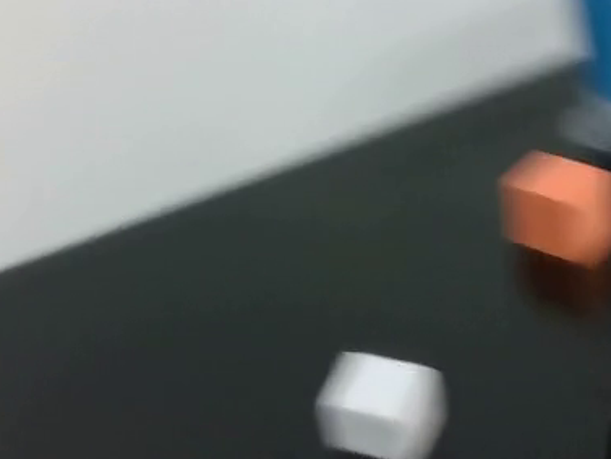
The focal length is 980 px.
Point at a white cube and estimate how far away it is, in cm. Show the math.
Pixel: (380, 404)
Opposite edges: (371, 455), (391, 359)
Size in pixels = sqrt((391 - 371)^2 + (455 - 359)^2) = 98 px
True size: about 4.3 cm
Distance = focal length * true size / size in pixels = 980 * 4.3 / 98 = 43.0 cm
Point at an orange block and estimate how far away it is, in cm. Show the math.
Pixel: (564, 208)
Opposite edges: (549, 253), (577, 163)
Size in pixels = sqrt((577 - 549)^2 + (253 - 163)^2) = 94 px
True size: about 4.9 cm
Distance = focal length * true size / size in pixels = 980 * 4.9 / 94 = 51.1 cm
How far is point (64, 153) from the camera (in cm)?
59.3
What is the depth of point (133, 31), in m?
0.577
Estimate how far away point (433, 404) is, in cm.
45.0
